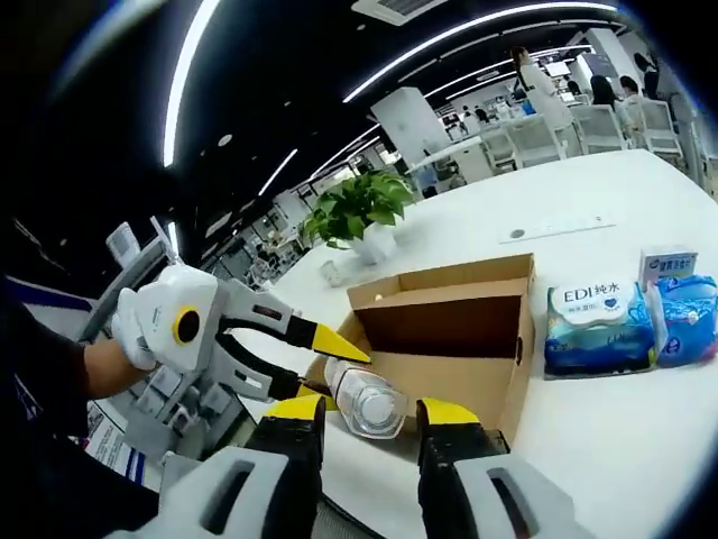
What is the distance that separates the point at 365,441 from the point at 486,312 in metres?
0.240

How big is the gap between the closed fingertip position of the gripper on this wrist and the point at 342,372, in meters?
0.035

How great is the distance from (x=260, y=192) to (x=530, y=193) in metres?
6.364

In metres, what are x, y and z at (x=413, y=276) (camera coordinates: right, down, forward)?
(0.091, -0.026, 0.502)

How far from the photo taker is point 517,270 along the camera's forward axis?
349 mm

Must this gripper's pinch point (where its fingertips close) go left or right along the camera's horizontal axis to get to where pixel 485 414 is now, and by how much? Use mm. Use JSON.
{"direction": "right", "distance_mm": 121}

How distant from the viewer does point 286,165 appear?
5.078 meters

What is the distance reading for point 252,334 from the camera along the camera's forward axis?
1.024m

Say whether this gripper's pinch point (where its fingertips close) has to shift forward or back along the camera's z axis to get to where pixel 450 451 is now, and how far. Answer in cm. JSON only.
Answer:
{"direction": "back", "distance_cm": 6.9}

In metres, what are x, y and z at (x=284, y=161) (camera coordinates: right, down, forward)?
(-2.062, -3.057, 4.804)

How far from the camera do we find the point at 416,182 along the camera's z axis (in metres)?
3.994

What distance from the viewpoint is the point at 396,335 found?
0.393 meters

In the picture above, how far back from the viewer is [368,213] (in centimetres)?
68.5

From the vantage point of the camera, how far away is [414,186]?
4.223 m

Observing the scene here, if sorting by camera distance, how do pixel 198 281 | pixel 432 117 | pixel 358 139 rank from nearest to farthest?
pixel 198 281 → pixel 432 117 → pixel 358 139

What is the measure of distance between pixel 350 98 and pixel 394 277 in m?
4.619

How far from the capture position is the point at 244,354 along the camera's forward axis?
172 mm

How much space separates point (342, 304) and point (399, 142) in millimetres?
5347

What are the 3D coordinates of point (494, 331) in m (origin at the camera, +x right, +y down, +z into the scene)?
(0.159, 0.055, 0.273)

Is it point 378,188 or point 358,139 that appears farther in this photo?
point 358,139

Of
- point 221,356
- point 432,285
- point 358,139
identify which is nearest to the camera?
point 221,356

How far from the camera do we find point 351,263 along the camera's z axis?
96.7 cm

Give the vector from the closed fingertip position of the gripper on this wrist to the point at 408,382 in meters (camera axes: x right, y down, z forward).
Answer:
(0.046, 0.084, 0.207)

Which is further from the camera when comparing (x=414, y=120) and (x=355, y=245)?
(x=414, y=120)

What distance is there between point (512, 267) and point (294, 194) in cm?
656.9

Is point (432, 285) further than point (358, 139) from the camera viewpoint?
No

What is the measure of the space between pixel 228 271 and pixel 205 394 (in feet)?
16.108
